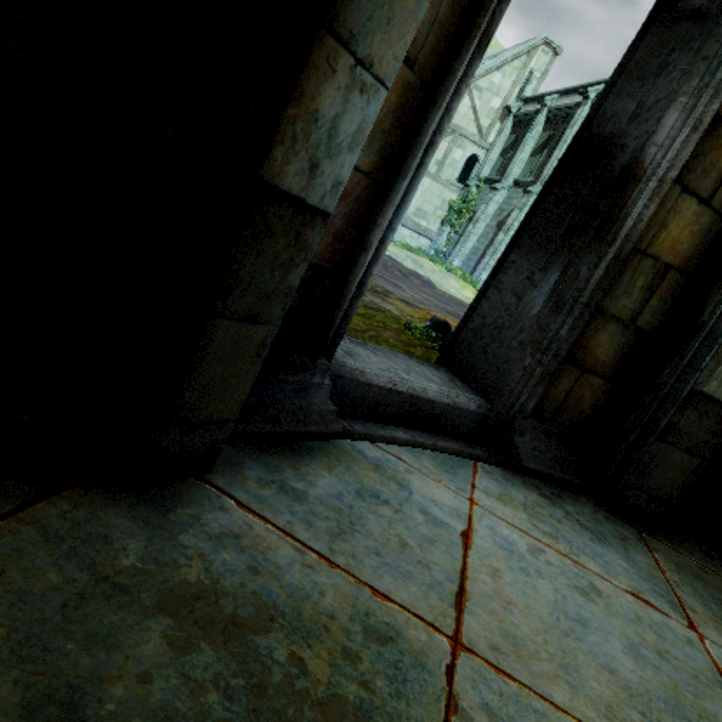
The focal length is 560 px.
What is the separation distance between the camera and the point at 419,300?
10242mm

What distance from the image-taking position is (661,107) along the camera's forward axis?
129 inches

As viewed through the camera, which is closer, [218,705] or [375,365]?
[218,705]

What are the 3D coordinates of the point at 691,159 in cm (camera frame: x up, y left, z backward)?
(116, -190, -334)

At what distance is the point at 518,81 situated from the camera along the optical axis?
31.3 m

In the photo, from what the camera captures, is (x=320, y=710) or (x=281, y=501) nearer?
(x=320, y=710)

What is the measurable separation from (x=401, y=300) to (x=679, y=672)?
7.01 m

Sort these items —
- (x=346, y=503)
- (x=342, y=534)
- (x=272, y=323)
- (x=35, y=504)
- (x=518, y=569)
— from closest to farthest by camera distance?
1. (x=35, y=504)
2. (x=272, y=323)
3. (x=342, y=534)
4. (x=346, y=503)
5. (x=518, y=569)

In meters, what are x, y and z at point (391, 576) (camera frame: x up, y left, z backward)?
(-0.70, -0.09, -1.80)

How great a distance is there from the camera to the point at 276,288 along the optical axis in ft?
5.27

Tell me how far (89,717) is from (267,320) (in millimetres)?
1044

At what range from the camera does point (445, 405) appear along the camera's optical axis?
132 inches

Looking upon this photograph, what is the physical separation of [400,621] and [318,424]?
974mm

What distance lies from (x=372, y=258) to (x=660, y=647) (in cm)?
197

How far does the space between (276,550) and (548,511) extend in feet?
6.54

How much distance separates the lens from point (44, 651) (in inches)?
39.7

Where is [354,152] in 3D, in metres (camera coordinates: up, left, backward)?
(0.58, 0.02, -1.57)

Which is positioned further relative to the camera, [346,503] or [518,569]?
[518,569]

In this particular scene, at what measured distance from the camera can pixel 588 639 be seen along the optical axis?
2050mm

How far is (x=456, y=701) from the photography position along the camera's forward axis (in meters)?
1.43

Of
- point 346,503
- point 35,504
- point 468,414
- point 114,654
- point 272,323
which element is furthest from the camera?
point 468,414

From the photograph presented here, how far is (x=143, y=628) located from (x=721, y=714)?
203cm

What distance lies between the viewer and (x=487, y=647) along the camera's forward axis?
170 centimetres
